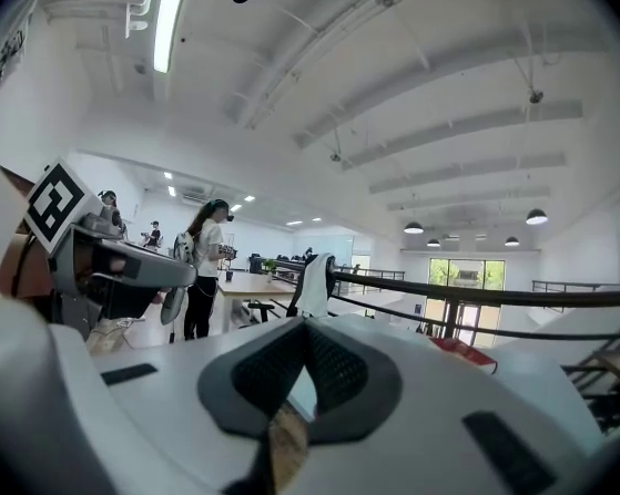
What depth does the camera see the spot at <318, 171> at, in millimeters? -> About 3932 mm
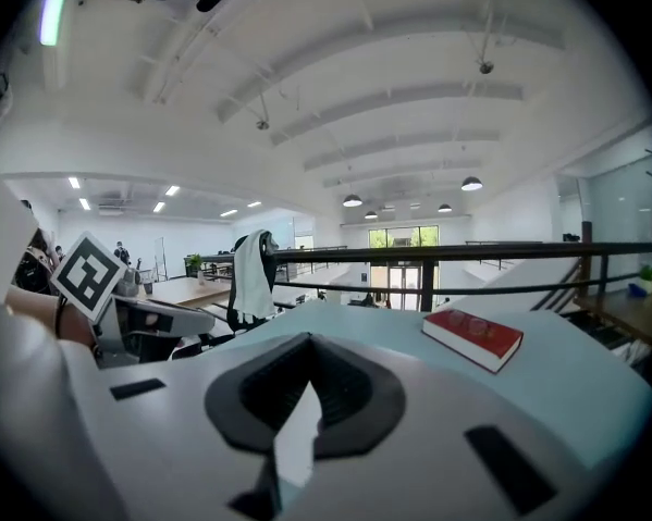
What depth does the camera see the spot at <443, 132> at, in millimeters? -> About 3001 mm
